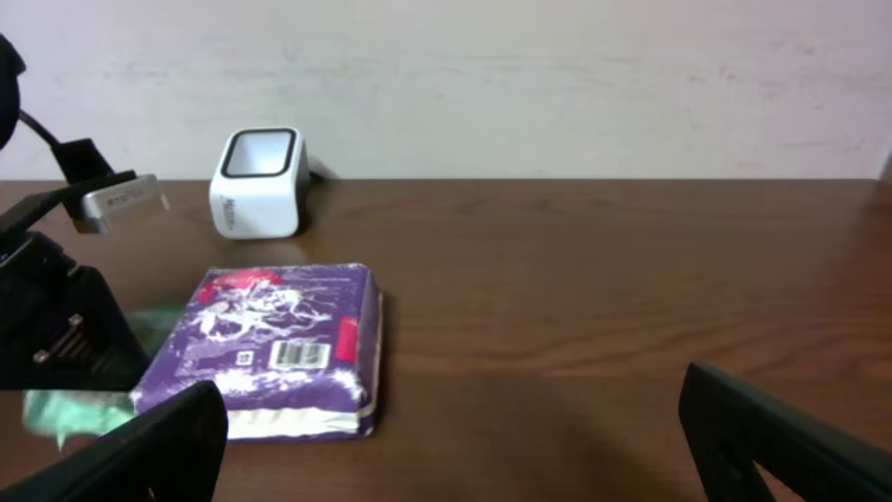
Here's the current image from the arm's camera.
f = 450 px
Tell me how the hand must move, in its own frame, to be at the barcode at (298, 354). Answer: 0.081 m to the left / 0.088 m down / 0.133 m forward
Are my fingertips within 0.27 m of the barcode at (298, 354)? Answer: yes
